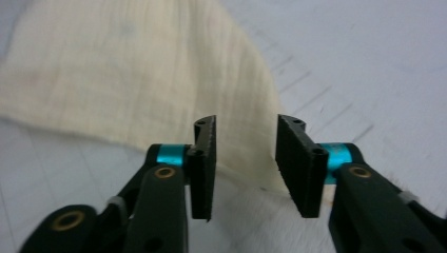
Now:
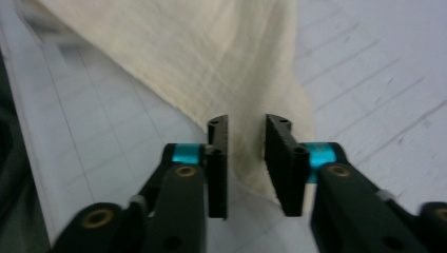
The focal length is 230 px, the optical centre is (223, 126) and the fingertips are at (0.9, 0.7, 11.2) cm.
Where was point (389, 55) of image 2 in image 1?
[320, 84]
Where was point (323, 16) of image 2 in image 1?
[260, 50]
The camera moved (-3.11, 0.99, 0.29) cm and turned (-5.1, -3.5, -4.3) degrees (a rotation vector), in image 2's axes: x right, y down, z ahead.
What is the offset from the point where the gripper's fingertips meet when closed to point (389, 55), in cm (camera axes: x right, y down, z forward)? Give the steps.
Same point in image 1: (320, 84)
Lens distortion: small
Corrected for the turn = (320, 84) rotated by (5.1, 3.5, 4.3) degrees = (343, 69)
Shift in x = 343 - 389 = -46 px
Pixels from centre = 343 - 223 = 120 px
Depth = (focal length * move right - pixels from centre * move ahead) / shift = (230 * (-3.11) - 120 * 0.29) / (-46) = (-715.3 - 34.8) / (-46) = -750.1 / (-46) = 16.3 cm
Right of the camera ~ 11.9 cm
Down from the camera ~ -5.1 cm
Offset = (right, down, depth) - fingertips = (11.9, -5.1, 16.3) - (0.9, 0.7, 11.2) = (11.0, -5.8, 5.1) cm
Would the fingertips close on that exact spot? no
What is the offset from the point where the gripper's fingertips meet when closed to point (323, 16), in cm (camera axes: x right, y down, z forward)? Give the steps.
Same point in image 1: (260, 50)
Lens distortion: small
Corrected for the turn = (260, 50) rotated by (5.1, 3.5, 4.3) degrees = (283, 29)
Shift in x = 283 - 323 = -40 px
Pixels from centre = 283 - 223 = 60 px
Depth = (focal length * move right - pixels from centre * move ahead) / shift = (230 * (-3.11) - 60 * 0.29) / (-40) = (-715.3 - 17.4) / (-40) = -732.7 / (-40) = 18.3 cm
Right of the camera = (x - centre x) * depth / focal length = (323 - 223) * 18.3 / 230 = 8.0 cm
Down from the camera = (y - centre y) * depth / focal length = (16 - 126) * 18.3 / 230 = -8.8 cm
Offset = (right, down, depth) - fingertips = (8.0, -8.8, 18.3) - (0.9, 0.7, 11.2) = (7.1, -9.5, 7.1) cm
Would the fingertips close on that exact spot? no
